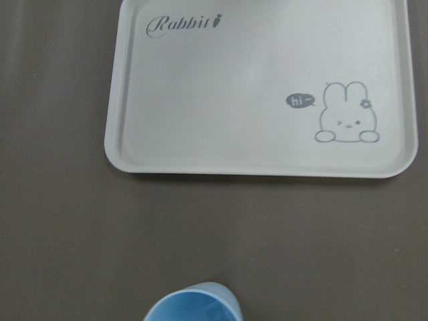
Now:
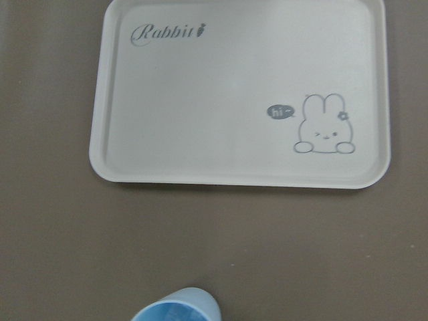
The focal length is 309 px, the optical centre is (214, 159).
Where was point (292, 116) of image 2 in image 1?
[312, 104]
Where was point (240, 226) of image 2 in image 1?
[260, 218]
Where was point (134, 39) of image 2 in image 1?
[150, 30]
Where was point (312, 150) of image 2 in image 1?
[334, 139]
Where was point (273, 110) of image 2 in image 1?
[293, 99]
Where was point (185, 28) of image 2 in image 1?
[201, 19]
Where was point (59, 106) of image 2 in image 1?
[74, 98]
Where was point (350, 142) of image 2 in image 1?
[374, 130]
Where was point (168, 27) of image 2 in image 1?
[184, 19]
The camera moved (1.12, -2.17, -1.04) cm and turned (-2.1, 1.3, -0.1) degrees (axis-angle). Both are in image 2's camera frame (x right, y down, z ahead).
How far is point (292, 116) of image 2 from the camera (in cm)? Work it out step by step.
In image 1: (312, 104)
Lens distortion: small
Without the rotation = (312, 104) rotated by (2.1, -1.3, 0.1) degrees = (305, 93)
Shift in y = 93 - 116 = -23 px
Pixels from centre = 93 - 159 = -66 px
Depth = (focal length * move down - pixels from centre * move ahead) / shift = (309 * (-2.17) - (-66) * (-1.04)) / (-23) = (-670.53 - 68.64) / (-23) = -739.17 / (-23) = 32.1 cm
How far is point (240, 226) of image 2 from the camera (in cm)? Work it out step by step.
In image 1: (260, 218)
Lens distortion: small
Without the rotation = (260, 218) rotated by (2.1, -1.3, 0.1) degrees = (252, 206)
Shift in y = 206 - 226 = -20 px
Pixels from centre = 206 - 159 = 47 px
Depth = (focal length * move down - pixels from centre * move ahead) / shift = (309 * (-2.17) - 47 * (-1.04)) / (-20) = (-670.53 - (-48.88)) / (-20) = -621.65 / (-20) = 31.1 cm
